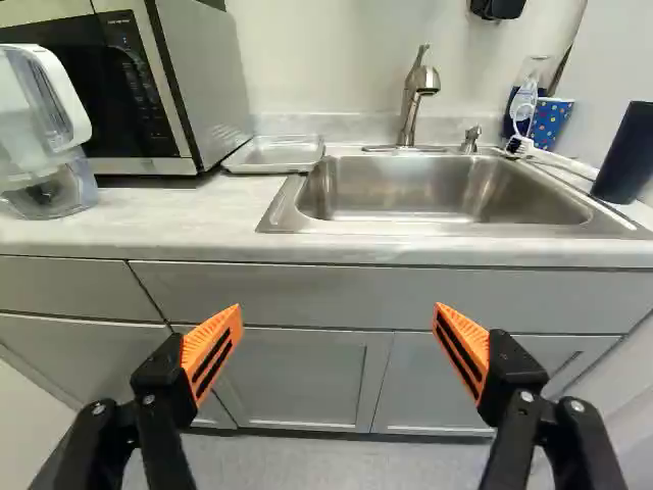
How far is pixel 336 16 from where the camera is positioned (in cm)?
64.9

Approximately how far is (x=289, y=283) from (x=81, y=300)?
0.40 m

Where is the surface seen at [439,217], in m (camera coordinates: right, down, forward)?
(0.325, -0.121, 0.771)

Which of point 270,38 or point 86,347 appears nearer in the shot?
point 86,347

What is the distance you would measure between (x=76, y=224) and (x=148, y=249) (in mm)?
165

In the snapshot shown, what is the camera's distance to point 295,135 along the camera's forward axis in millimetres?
808

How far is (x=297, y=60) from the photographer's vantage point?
709 mm

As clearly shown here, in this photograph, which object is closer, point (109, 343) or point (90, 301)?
point (90, 301)

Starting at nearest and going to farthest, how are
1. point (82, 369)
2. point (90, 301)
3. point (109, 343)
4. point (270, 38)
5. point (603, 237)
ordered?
1. point (603, 237)
2. point (90, 301)
3. point (109, 343)
4. point (82, 369)
5. point (270, 38)

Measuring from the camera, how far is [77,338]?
50.1 centimetres

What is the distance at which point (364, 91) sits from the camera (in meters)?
0.75

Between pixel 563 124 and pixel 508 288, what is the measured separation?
1.862 ft

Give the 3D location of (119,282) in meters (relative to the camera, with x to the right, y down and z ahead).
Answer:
(-0.366, 0.044, 0.405)

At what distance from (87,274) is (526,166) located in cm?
95.9

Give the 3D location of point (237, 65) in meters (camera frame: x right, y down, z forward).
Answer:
(-0.271, -0.517, 0.652)

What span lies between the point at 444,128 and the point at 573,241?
0.58m

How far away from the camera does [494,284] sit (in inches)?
14.87

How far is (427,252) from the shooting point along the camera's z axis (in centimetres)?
35.7

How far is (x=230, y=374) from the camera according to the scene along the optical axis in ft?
1.88

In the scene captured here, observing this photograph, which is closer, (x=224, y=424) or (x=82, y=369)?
(x=82, y=369)

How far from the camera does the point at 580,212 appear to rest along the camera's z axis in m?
0.43

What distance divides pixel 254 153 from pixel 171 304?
1.532 feet

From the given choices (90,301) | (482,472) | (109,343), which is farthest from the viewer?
(482,472)
